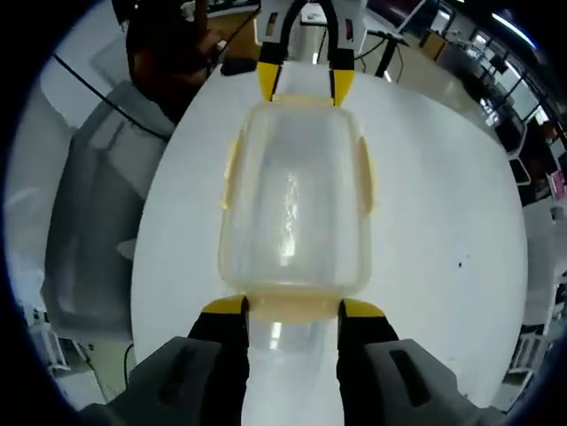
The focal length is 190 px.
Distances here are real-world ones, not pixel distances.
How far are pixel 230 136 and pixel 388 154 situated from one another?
0.281 metres

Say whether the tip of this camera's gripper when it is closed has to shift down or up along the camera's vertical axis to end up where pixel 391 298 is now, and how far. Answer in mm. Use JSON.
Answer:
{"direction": "down", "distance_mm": 63}

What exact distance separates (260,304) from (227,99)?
0.389 metres

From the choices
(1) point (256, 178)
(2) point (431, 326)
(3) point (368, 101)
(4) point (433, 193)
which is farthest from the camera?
(3) point (368, 101)

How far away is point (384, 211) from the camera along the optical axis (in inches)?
10.31

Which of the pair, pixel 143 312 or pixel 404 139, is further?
pixel 404 139

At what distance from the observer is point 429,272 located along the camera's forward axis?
0.771 feet

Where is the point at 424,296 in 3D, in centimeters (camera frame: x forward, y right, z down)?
(22.4, 21.2, 12.9)

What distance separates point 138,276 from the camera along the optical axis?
22.0cm

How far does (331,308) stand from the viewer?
10.8 centimetres

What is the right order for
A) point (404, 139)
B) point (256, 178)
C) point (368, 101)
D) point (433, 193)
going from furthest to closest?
point (368, 101)
point (404, 139)
point (433, 193)
point (256, 178)

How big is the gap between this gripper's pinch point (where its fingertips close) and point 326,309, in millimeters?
22

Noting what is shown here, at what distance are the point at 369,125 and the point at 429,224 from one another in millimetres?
214

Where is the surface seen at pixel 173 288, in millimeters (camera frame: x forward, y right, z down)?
(220, -172, 106)

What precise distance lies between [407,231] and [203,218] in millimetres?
309

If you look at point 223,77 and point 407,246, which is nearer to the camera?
point 407,246

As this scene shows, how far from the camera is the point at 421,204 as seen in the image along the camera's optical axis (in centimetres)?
26.9

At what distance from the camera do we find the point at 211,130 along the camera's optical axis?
299mm

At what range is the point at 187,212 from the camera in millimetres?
253

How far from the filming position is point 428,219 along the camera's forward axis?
0.261 m

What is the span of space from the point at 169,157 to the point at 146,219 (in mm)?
120

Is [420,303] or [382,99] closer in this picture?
[420,303]

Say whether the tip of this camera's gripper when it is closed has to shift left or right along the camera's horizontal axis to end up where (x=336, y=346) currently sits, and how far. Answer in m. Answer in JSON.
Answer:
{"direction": "right", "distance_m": 0.049}

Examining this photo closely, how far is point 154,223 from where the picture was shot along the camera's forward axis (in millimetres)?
246

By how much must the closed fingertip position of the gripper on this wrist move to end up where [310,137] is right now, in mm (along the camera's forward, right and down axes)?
(64, 10, -141)

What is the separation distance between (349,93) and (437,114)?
11.27 inches

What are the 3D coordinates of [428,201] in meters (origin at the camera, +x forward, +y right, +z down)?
(0.271, 0.244, -0.025)
